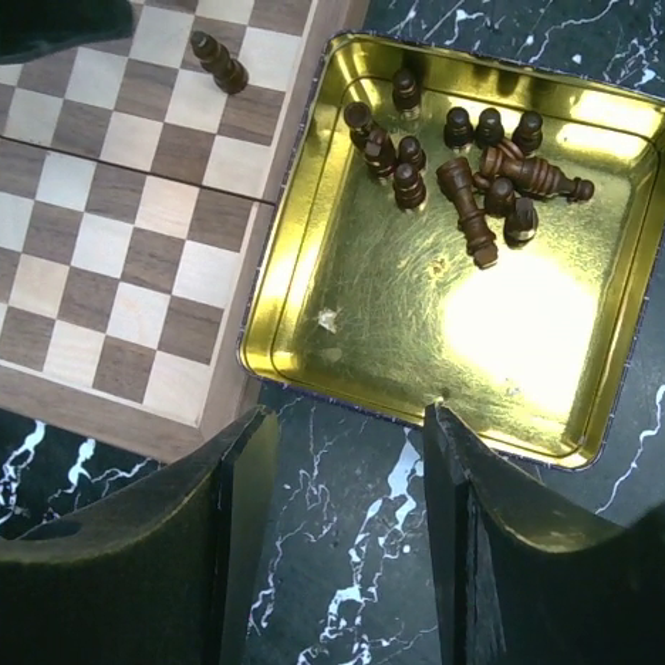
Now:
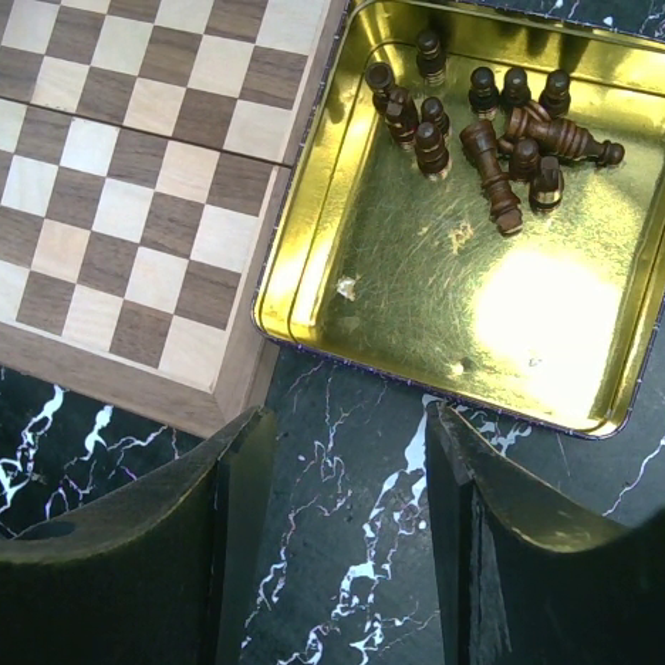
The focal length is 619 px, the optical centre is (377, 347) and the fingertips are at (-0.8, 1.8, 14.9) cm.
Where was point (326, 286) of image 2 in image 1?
[307, 318]
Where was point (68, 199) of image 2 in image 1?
[46, 234]
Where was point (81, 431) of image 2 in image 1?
[64, 463]
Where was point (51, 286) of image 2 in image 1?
[31, 321]
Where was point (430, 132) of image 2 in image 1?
[408, 173]
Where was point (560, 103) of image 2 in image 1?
[533, 141]
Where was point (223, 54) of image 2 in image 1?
[200, 89]
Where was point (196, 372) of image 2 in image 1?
[181, 407]
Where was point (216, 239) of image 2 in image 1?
[198, 274]
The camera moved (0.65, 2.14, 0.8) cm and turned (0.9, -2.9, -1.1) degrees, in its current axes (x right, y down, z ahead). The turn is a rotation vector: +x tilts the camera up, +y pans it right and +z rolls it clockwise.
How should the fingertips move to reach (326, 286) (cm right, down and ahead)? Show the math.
In image 1: (307, 318)
Lens distortion: small
Corrected for the turn = (307, 318) rotated by (-0.9, 2.9, 1.1) degrees = (339, 327)
Shift in y = 327 - 286 = 41 px
Pixels from centre = 327 - 347 = -20 px
Depth = (focal length · move down - pixels from centre · move ahead) / shift = (619 · 2.14 - (-20) · 0.8) / 41 = (1324.66 - (-16)) / 41 = 1340.66 / 41 = 32.7 cm
Right of the camera = (x - centre x) · depth / focal length = (326 - 377) · 32.7 / 619 = -2.7 cm
Down from the camera = (y - centre y) · depth / focal length = (286 - 347) · 32.7 / 619 = -3.2 cm
From the fingertips = (right, down, depth) - fingertips = (-2.7, -3.2, 32.7) - (-0.8, 1.8, 14.9) = (-1.9, -5.0, 17.8) cm
Between the fingers? no
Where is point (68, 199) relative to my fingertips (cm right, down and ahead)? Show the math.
In image 1: (46, 234)
Lens distortion: small
Corrected for the turn = (46, 234) rotated by (-0.9, 2.9, 1.1) degrees = (88, 241)
Shift in y = 241 - 199 = 42 px
Pixels from centre = 241 - 347 = -106 px
Depth = (focal length · move down - pixels from centre · move ahead) / shift = (619 · 2.14 - (-106) · 0.8) / 42 = (1324.66 - (-84.8)) / 42 = 1409.46 / 42 = 33.6 cm
Right of the camera ≈ -17.0 cm
Down from the camera ≈ -8.1 cm
From the fingertips = (right, down, depth) - fingertips = (-17.0, -8.1, 33.6) - (-0.8, 1.8, 14.9) = (-16.2, -9.9, 18.7) cm
Between the fingers? no
